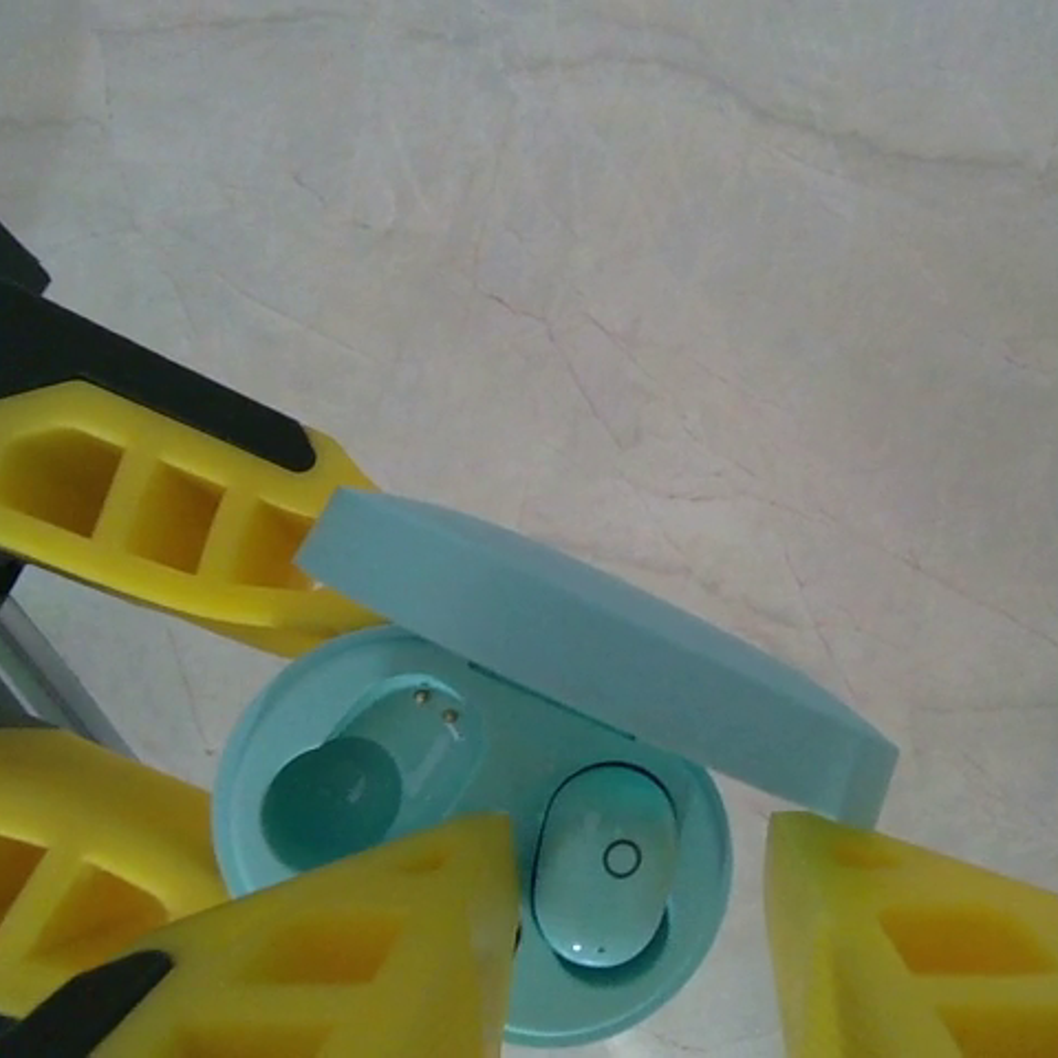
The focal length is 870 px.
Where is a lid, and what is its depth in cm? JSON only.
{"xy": [532, 616], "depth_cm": 6.6}
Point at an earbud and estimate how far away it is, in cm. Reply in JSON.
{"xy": [605, 860], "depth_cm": 9.4}
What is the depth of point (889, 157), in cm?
32.4
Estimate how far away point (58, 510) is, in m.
0.096
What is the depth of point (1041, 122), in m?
0.316
